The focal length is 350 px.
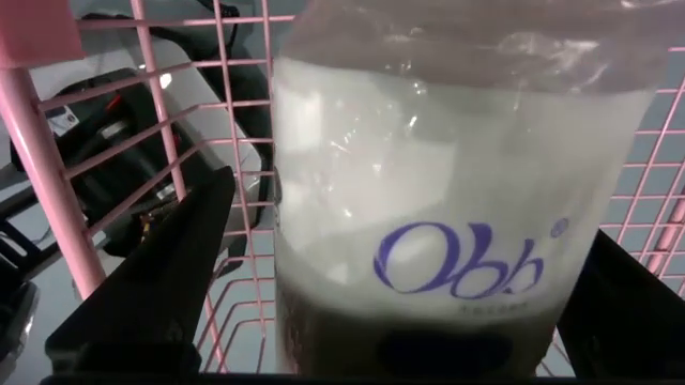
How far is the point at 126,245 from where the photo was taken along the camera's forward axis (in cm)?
79.0

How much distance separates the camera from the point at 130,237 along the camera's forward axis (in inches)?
31.57

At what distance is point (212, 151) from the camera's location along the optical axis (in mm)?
637

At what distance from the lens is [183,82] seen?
58.1 centimetres

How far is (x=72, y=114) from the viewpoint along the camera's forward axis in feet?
2.10

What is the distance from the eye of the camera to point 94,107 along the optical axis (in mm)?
631

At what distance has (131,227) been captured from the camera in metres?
0.81

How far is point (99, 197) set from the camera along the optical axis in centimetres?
66.7

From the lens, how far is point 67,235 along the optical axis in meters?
0.11
